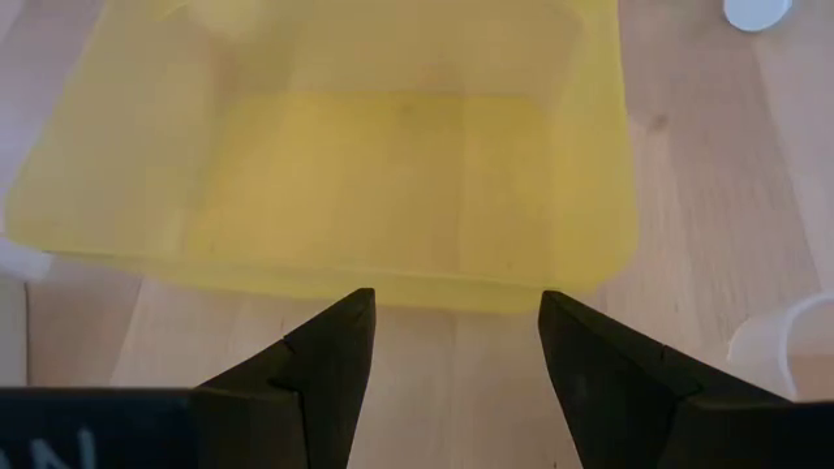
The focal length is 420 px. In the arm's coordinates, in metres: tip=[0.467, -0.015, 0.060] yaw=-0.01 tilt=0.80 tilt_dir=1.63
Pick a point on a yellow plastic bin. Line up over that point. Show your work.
Yellow plastic bin: pixel (310, 147)
Going straight down, the gripper lands at: (459, 356)
Offset right in the picture ≈ -0.070 m
Offset up in the picture ≈ 0.101 m
Picture right, in the arm's axes = (cos(yaw), sin(yaw)) = (cos(-0.01), sin(-0.01)) = (1.000, -0.010)
Picture up, in the arm's axes = (-sin(yaw), cos(yaw)) = (0.010, 1.000)
Move = offset right * picture right + offset up * picture up = -0.070 * (1.000, -0.010) + 0.101 * (0.010, 1.000) = (-0.069, 0.102) m
New position = tip + move = (0.467, -0.015) + (-0.069, 0.102) = (0.398, 0.087) m
Length of the move = sqrt((-0.069)^2 + 0.102^2) = 0.123 m
Lined up before the move (within 0.02 m)? 0.123 >= 0.02, so no
